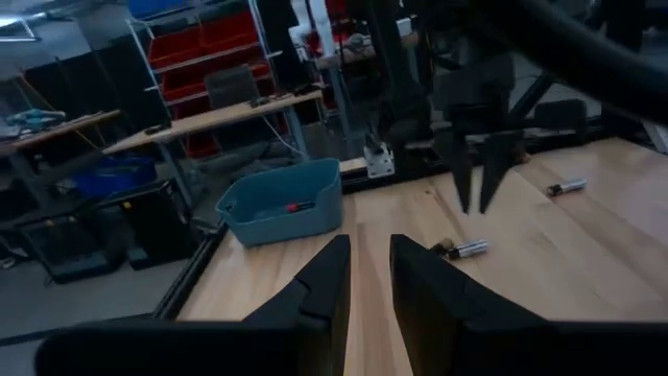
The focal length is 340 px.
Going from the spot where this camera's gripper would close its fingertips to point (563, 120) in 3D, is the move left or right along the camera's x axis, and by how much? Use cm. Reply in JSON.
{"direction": "right", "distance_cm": 19.0}

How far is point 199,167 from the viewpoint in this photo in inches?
140.82

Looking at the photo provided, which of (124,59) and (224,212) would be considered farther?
(124,59)

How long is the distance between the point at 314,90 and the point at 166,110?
1.743m

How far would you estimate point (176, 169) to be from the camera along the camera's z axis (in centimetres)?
309.1

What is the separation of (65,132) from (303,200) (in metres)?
3.413

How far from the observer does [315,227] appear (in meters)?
0.539

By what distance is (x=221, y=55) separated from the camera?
330.2cm

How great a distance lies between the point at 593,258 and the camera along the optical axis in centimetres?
35.9

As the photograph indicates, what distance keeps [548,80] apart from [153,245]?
2467mm

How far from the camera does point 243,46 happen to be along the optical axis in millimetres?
3264

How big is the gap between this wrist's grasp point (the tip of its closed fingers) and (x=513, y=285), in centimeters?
31.3

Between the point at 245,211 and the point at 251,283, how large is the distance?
0.187 metres

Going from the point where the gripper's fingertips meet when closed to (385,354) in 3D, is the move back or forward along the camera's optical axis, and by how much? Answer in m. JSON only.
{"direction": "forward", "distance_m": 0.210}

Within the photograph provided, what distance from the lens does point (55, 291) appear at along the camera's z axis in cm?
237.1

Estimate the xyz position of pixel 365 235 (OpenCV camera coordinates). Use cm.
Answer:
(4.5, 6.7, 51.2)

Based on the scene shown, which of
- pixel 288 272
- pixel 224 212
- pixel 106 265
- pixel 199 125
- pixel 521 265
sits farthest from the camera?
pixel 199 125

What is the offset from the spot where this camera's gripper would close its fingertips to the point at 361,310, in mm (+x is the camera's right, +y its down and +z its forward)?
(18, 115, 269)

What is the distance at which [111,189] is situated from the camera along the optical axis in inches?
114.41

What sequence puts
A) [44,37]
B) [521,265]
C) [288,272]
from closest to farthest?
[521,265] < [288,272] < [44,37]

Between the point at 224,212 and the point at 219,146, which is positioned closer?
the point at 224,212

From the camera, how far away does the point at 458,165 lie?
0.350 meters

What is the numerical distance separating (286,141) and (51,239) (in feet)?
6.319

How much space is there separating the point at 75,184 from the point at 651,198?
3.748m

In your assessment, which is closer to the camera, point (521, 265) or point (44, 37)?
point (521, 265)

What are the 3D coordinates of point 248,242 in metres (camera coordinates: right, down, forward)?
(-0.144, 0.085, 0.556)

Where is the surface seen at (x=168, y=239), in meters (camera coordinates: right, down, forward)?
(-1.164, 0.336, 2.333)
